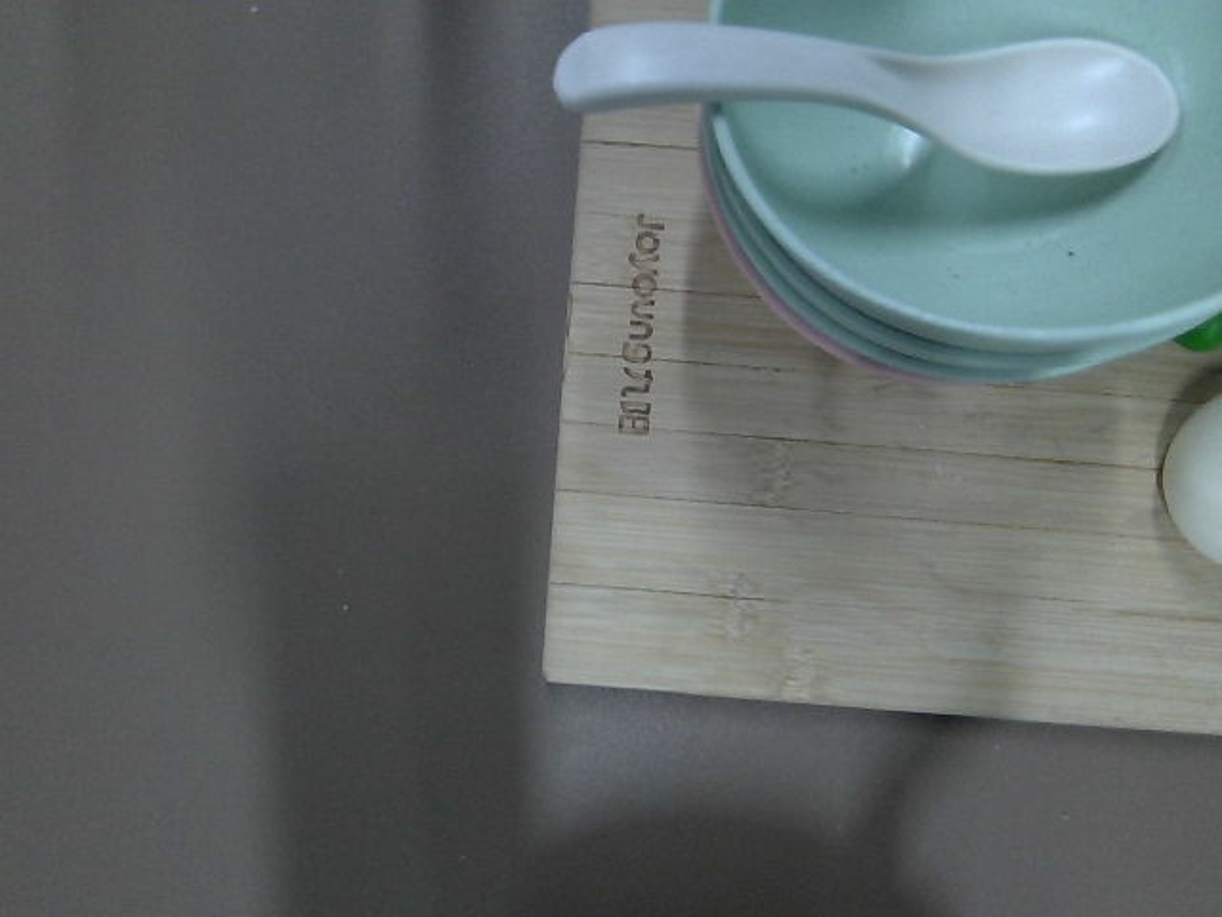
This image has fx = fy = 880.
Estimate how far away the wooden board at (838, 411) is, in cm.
28.4
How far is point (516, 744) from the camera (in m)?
0.30
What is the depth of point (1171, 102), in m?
0.21
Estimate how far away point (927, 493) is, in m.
0.29
